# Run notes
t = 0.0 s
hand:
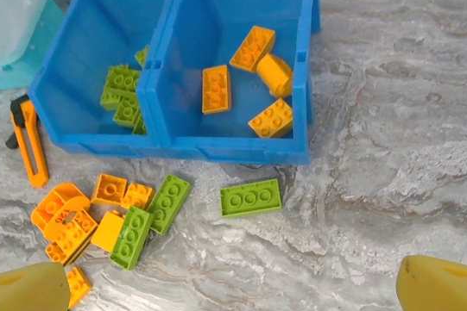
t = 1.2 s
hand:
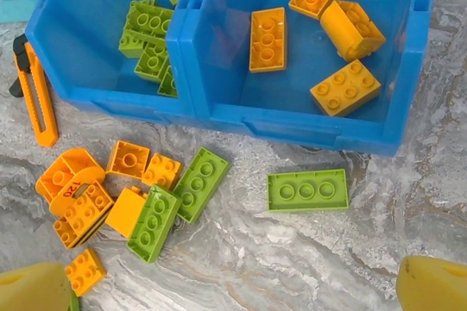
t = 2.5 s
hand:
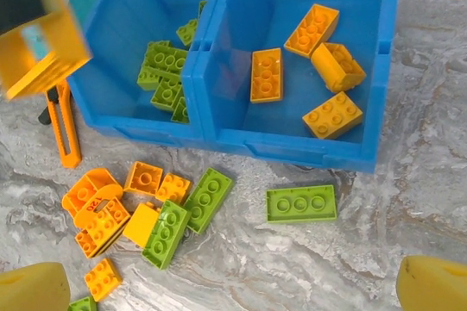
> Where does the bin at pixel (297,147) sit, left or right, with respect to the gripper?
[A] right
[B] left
A
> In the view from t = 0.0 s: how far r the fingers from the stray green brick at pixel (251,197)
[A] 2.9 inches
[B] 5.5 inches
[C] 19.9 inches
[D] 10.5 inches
D
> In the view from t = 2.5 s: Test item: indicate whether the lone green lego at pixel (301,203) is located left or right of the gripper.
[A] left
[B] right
B
